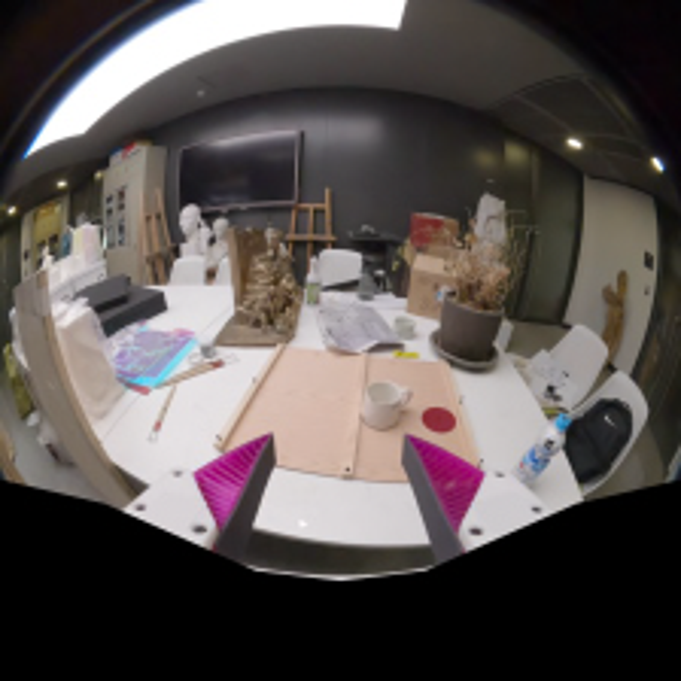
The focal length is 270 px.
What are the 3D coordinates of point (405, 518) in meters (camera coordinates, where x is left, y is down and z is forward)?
(-0.115, 0.325, 0.390)

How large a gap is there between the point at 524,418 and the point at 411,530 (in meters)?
0.484

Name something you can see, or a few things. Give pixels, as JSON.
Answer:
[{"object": "cup", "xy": [384, 396]}]

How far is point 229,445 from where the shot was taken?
1.680 ft

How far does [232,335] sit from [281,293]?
0.261 metres

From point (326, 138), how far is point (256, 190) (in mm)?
920

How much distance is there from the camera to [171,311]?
112.9cm

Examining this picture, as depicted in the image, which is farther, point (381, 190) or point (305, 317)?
point (381, 190)

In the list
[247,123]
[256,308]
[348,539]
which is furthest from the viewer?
[247,123]

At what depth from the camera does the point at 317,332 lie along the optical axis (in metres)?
1.008

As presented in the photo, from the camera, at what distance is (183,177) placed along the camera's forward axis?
220.6 cm

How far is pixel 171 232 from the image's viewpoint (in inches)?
103.16

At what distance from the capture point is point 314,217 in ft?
8.500

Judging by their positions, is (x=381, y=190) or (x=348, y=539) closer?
(x=348, y=539)

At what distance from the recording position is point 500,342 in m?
2.353

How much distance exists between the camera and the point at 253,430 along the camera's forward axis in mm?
561

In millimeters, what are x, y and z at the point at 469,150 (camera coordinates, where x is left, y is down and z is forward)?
(-1423, -2104, 2118)

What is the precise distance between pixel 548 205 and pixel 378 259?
2.798 m
